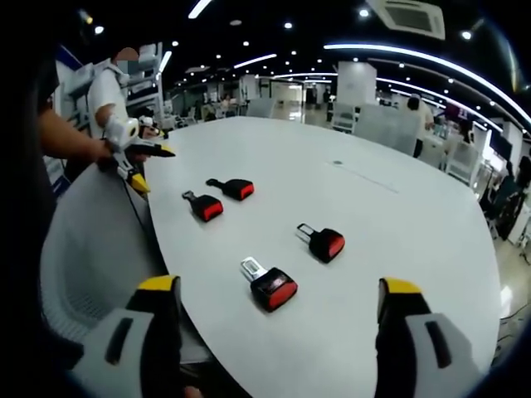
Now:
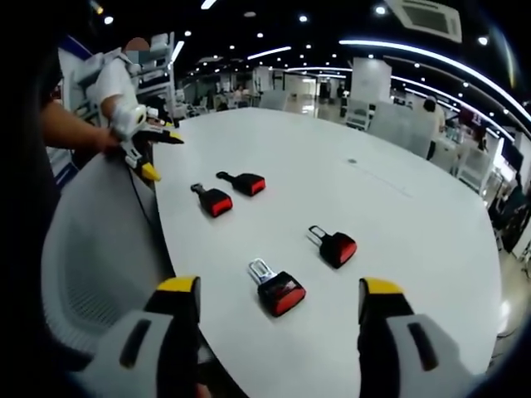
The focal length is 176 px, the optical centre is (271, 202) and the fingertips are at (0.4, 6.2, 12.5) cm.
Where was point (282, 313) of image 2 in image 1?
[276, 307]
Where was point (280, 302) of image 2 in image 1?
[273, 297]
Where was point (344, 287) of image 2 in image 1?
[335, 280]
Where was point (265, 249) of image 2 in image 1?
[255, 249]
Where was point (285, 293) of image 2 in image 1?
[278, 288]
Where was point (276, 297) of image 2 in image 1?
[268, 292]
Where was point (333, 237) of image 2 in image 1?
[321, 233]
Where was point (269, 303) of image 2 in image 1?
[262, 298]
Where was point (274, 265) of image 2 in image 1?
[265, 263]
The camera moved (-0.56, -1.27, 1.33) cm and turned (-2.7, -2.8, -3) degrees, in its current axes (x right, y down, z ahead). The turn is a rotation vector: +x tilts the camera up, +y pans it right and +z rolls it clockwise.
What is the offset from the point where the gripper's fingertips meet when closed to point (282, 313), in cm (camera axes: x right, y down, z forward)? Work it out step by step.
In image 1: (276, 307)
Lens distortion: too large to triangulate
Depth: about 18.9 cm
Right of the camera: about 1.4 cm
Down from the camera: about 13.9 cm
From the fingertips = (right, down, depth) - fingertips = (1.4, 13.9, 18.9) - (0.4, 6.2, 12.5) = (1.0, 7.7, 6.4) cm
Between the fingers? no
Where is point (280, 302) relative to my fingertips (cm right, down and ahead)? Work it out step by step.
In image 1: (273, 297)
Lens distortion: too large to triangulate
Depth: about 18.6 cm
Right of the camera: about 1.1 cm
Down from the camera: about 12.0 cm
From the fingertips = (right, down, depth) - fingertips = (1.1, 12.0, 18.6) - (0.4, 6.2, 12.5) = (0.7, 5.8, 6.1) cm
Between the fingers? no
